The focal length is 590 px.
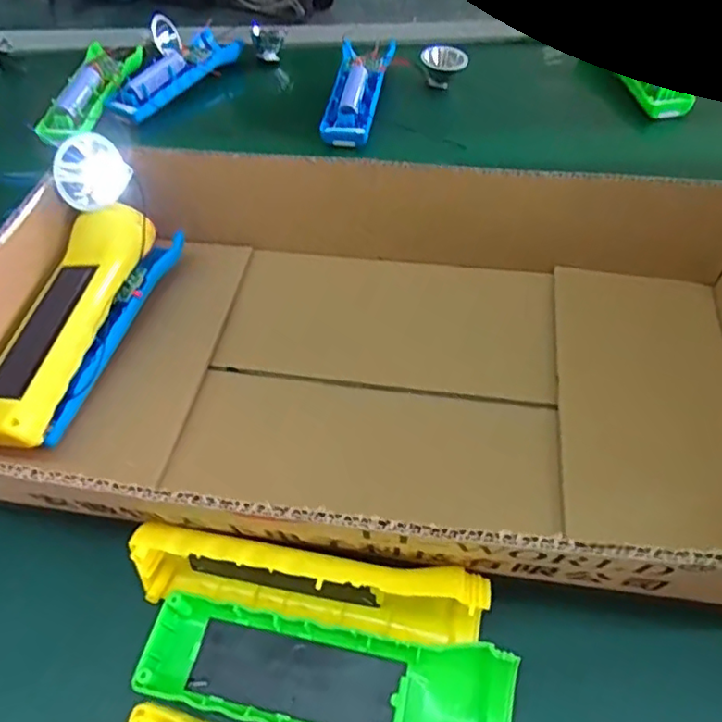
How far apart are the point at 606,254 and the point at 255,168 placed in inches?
8.82

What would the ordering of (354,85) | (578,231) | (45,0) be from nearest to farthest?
(578,231), (354,85), (45,0)

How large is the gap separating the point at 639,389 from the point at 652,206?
103 millimetres

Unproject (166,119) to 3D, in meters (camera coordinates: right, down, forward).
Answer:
(-0.186, -0.231, 0.569)

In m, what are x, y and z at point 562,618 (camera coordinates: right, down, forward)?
(0.093, 0.118, 0.273)

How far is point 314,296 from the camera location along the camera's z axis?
0.401 meters

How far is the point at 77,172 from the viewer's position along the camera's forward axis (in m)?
0.355

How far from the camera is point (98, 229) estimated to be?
1.148 ft

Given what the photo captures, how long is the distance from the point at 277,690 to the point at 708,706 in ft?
0.597

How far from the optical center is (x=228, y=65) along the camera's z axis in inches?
23.20

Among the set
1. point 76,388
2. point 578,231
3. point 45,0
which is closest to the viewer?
point 76,388

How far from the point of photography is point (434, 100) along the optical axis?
0.573m

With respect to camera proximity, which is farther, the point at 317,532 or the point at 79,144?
the point at 79,144

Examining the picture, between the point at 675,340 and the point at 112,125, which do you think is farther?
the point at 112,125

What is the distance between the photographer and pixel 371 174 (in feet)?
1.161

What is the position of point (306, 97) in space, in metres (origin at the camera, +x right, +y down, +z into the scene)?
(-0.059, -0.286, 0.646)

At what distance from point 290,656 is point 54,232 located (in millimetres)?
270

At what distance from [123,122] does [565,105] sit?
1.388 feet

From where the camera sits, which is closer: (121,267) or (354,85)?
(121,267)

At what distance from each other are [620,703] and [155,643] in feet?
0.669

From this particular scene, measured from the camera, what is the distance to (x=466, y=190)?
349 mm

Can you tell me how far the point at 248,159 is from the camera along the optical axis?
14.21 inches

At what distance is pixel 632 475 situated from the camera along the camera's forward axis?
303 millimetres
